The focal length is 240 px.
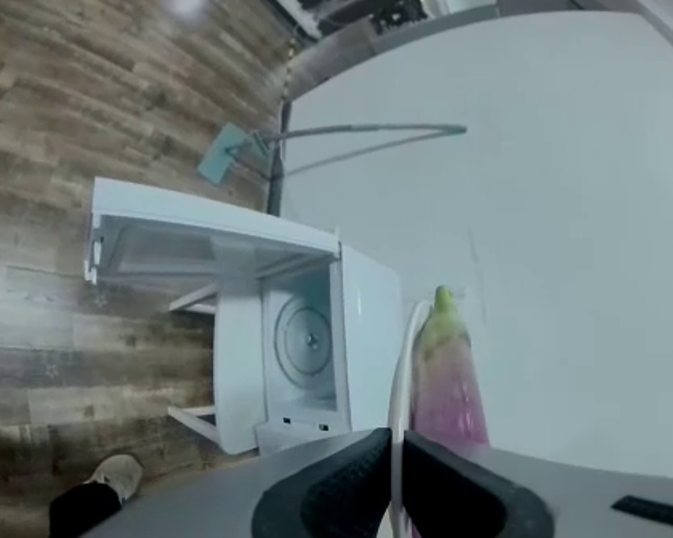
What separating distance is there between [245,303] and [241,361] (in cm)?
12.5

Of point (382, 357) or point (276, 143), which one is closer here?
point (382, 357)

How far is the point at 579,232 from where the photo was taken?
444mm

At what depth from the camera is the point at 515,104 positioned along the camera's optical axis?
0.622 meters

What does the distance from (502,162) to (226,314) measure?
0.838 m

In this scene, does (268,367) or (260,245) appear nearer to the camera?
(260,245)

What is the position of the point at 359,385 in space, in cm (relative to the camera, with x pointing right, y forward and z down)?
(3.5, 39.0, 20.2)

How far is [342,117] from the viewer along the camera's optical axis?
106.8 centimetres

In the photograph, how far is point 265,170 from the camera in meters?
1.234

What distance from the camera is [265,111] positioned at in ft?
4.161

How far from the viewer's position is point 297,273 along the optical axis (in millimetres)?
506

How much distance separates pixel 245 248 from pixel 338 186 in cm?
69.6

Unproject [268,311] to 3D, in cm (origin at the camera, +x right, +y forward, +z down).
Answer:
(-15.5, 54.7, 9.2)

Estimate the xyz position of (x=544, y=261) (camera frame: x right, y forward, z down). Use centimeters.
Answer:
(52.5, 48.6, -4.1)

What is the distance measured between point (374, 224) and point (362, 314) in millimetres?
447

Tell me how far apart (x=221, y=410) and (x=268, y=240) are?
0.349 m

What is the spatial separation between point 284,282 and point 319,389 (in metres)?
0.272

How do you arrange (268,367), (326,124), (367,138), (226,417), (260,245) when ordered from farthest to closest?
(326,124) > (367,138) > (268,367) > (226,417) > (260,245)

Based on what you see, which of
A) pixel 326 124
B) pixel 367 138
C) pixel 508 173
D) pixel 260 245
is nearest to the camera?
pixel 260 245

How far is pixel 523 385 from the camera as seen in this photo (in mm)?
439

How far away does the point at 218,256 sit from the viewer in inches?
14.40

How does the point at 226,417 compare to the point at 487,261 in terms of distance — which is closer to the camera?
the point at 226,417

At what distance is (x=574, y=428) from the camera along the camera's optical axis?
0.325m
